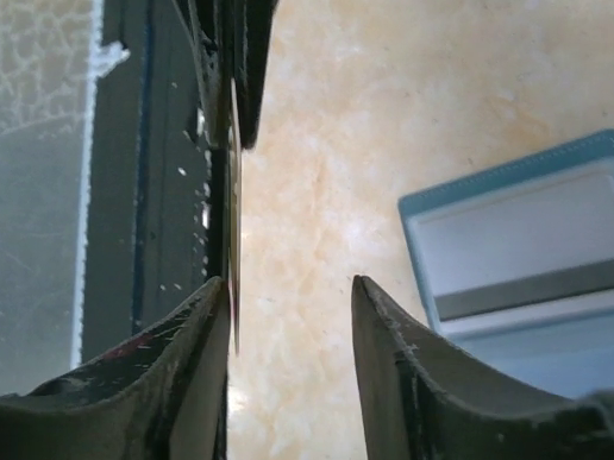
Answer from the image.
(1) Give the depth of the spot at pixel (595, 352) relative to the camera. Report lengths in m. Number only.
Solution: 0.214
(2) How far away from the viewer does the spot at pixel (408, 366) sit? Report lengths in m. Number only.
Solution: 0.085
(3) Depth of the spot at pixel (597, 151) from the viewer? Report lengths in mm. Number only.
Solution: 219
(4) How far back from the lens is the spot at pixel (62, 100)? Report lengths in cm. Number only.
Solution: 42.0
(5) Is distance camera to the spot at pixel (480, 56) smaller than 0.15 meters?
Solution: no
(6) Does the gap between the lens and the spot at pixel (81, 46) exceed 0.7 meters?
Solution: no
